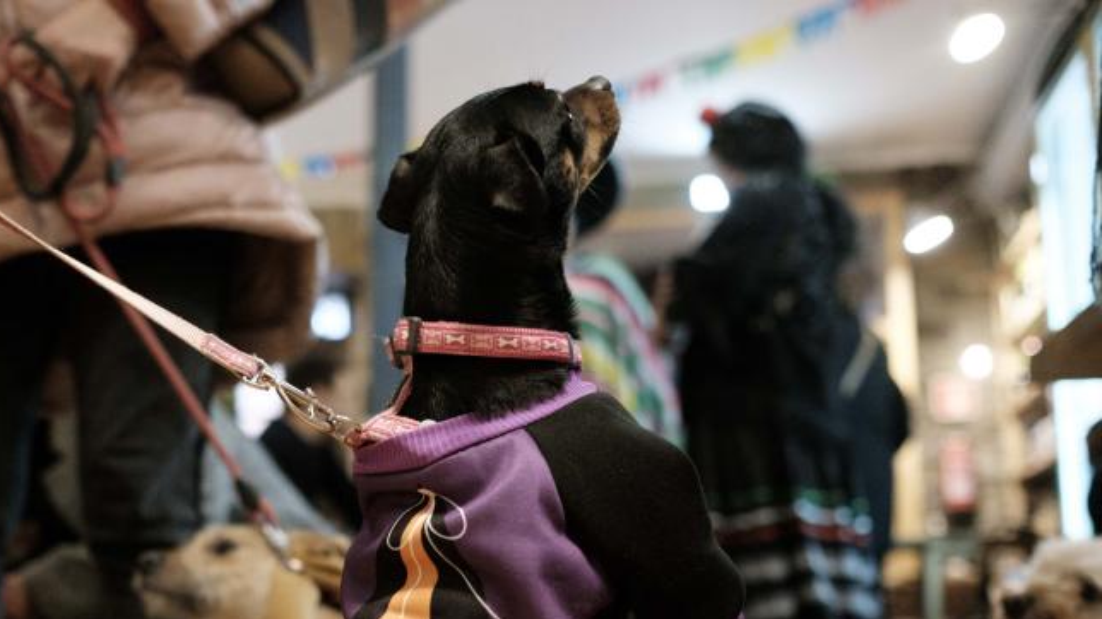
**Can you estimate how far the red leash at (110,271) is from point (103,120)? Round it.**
19 centimeters

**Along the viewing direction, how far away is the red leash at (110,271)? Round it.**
213 centimeters

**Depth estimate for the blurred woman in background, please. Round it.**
349 centimeters

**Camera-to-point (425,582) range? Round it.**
163 centimeters

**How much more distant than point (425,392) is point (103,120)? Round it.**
44 centimeters

